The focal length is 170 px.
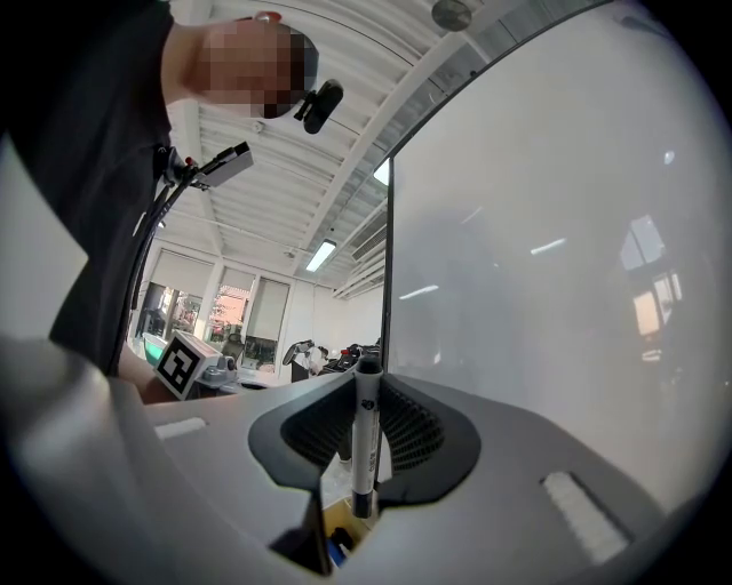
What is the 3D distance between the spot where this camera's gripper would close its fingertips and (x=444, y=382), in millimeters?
115

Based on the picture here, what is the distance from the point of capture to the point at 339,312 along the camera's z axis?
4392 millimetres

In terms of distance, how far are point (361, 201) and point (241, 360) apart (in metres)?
4.033

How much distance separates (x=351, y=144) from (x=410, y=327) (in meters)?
1.719

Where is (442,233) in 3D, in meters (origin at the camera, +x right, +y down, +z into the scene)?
(0.098, -0.073, 0.216)

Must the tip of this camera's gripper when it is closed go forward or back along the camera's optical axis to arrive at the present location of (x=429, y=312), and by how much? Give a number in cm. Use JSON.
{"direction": "forward", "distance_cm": 10.0}

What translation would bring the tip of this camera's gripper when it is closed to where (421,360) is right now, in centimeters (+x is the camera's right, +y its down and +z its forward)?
(7.1, 3.6, 9.0)

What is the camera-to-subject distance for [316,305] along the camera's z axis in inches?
164.31

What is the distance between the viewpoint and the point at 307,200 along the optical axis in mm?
1970

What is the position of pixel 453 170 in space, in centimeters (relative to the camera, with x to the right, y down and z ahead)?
(12.8, -17.7, 21.5)

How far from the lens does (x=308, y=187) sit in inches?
70.29

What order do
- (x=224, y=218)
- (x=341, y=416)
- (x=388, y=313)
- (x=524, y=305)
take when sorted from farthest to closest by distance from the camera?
1. (x=224, y=218)
2. (x=388, y=313)
3. (x=524, y=305)
4. (x=341, y=416)

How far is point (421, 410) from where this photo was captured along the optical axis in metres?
0.071

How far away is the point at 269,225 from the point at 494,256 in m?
3.016

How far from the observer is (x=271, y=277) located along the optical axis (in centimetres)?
378.6

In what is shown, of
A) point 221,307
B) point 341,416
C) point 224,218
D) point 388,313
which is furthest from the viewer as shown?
point 221,307

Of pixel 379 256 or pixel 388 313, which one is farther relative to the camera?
pixel 379 256

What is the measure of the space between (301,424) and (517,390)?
0.522ft

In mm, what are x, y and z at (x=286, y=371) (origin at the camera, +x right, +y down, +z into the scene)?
(-1894, 1934, 3508)

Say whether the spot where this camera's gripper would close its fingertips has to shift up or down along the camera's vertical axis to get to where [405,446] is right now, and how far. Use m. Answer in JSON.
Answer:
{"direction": "down", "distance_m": 0.031}

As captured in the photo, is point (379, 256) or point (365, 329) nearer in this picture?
point (379, 256)

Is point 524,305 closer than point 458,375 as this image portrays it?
Yes

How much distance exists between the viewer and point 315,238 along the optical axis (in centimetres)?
267.9

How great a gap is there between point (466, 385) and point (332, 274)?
3.883 metres

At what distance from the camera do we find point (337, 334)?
14.042ft

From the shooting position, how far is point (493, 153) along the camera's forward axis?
15.8 centimetres

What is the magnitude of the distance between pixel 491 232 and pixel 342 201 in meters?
2.076
